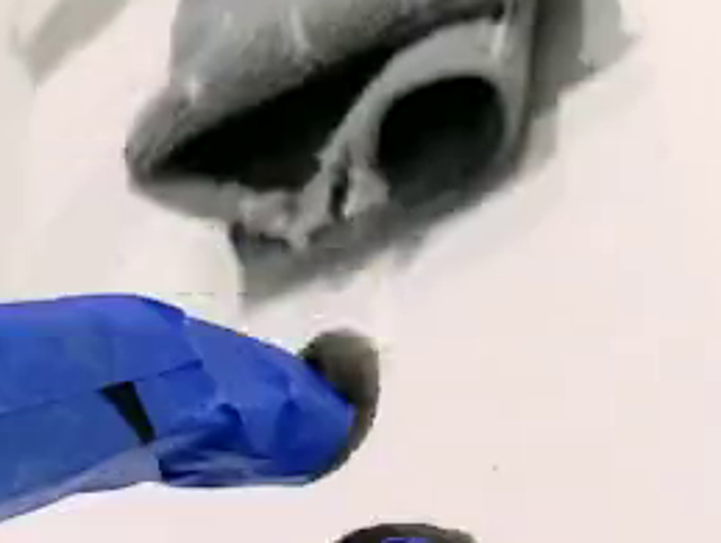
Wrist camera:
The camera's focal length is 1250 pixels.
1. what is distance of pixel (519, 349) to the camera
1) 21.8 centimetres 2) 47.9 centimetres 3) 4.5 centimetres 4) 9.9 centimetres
1
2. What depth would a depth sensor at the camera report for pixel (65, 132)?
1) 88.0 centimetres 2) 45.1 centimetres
2
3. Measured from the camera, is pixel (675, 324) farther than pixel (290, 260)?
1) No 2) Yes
1
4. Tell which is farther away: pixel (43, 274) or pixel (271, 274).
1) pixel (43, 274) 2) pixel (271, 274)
1
